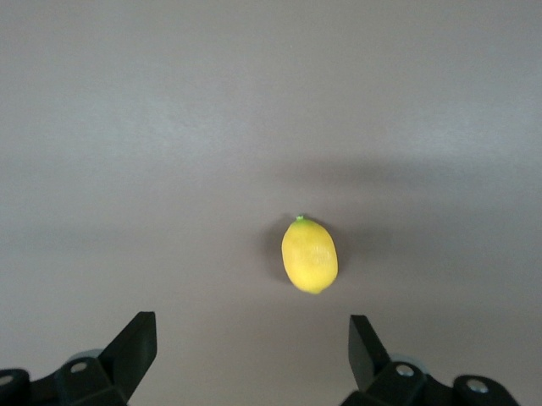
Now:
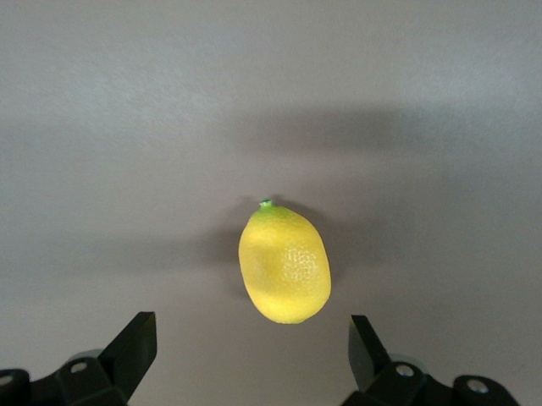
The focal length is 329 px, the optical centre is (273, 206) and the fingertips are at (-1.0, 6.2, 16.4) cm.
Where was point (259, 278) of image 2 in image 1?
[295, 260]
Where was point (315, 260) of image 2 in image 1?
[329, 252]
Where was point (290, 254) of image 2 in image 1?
[315, 247]
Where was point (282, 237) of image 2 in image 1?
[310, 236]
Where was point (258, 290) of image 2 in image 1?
[293, 268]
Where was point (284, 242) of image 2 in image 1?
[311, 239]
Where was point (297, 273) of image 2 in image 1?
[318, 259]
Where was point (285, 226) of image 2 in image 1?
[312, 230]
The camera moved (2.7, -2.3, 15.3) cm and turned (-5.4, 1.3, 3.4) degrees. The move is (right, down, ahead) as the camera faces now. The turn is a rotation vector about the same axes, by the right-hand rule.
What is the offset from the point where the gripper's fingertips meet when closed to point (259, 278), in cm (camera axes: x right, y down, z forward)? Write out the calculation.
Match in image 1: (295, 260)
Lens distortion: small
With the camera's turn undone = (295, 260) rotated by (5.4, -1.3, -3.4) degrees = (290, 227)
Shift in y = 227 - 278 = -51 px
Pixels from centre = 227 - 206 = 21 px
Depth = (focal length × move down - pixels from centre × move ahead) / shift = (329 × (-2.3) - 21 × 15.3) / (-51) = (-756.7 - 321.3) / (-51) = -1078 / (-51) = 21.1 cm
Right of the camera = (x - centre x) × depth / focal length = (259 - 273) × 21.1 / 329 = -0.9 cm
Down from the camera = (y - centre y) × depth / focal length = (278 - 206) × 21.1 / 329 = 4.6 cm
From the fingertips = (right, down, depth) - fingertips = (-0.9, 4.6, 21.1) - (-1.0, 6.2, 16.4) = (0.1, -1.6, 4.7) cm
Between the fingers? no
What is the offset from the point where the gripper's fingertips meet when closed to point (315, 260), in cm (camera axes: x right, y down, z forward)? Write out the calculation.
Match in image 1: (329, 252)
Lens distortion: small
With the camera's turn undone = (329, 252) rotated by (5.4, -1.3, -3.4) degrees = (323, 217)
Shift in y = 217 - 260 = -43 px
Pixels from centre = 217 - 206 = 11 px
Depth = (focal length × move down - pixels from centre × move ahead) / shift = (329 × (-2.3) - 11 × 15.3) / (-43) = (-756.7 - 168.3) / (-43) = -925 / (-43) = 21.5 cm
Right of the camera = (x - centre x) × depth / focal length = (315 - 273) × 21.5 / 329 = 2.7 cm
Down from the camera = (y - centre y) × depth / focal length = (260 - 206) × 21.5 / 329 = 3.5 cm
From the fingertips = (right, down, depth) - fingertips = (2.7, 3.5, 21.5) - (-1.0, 6.2, 16.4) = (3.7, -2.7, 5.1) cm
Between the fingers? no
